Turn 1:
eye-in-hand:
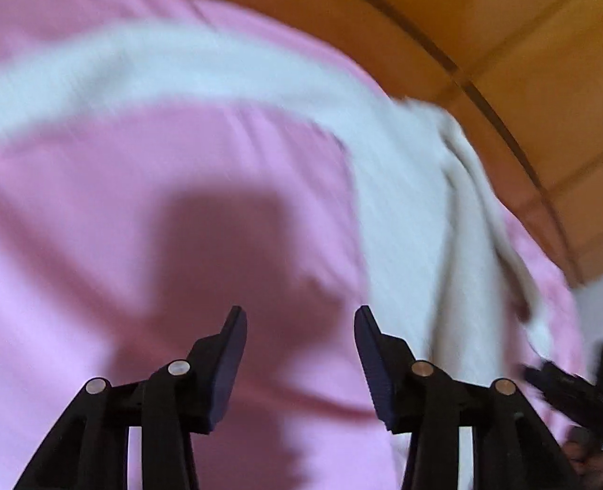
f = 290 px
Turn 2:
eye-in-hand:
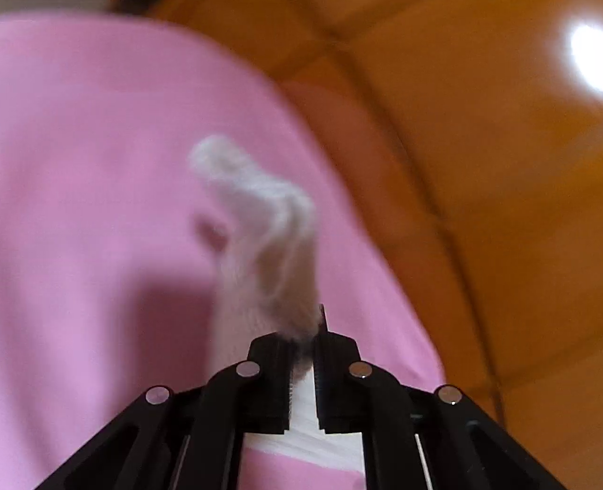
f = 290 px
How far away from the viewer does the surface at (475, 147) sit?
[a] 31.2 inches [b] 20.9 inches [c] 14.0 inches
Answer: c
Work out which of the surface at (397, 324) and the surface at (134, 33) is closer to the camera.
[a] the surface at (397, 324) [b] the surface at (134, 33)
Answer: b
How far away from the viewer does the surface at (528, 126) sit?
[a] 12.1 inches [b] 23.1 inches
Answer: a
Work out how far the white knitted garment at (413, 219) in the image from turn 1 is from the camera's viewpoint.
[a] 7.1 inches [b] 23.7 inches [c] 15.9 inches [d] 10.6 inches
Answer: d
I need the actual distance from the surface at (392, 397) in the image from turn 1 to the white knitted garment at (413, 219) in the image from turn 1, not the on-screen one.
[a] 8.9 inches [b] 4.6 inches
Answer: a
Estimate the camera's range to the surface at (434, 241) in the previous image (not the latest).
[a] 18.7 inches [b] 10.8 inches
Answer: b
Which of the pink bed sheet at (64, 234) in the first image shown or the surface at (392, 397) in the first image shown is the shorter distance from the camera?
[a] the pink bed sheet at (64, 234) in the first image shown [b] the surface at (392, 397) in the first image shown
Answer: b
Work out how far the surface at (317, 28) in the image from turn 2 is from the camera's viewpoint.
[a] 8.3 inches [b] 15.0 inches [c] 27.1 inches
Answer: b
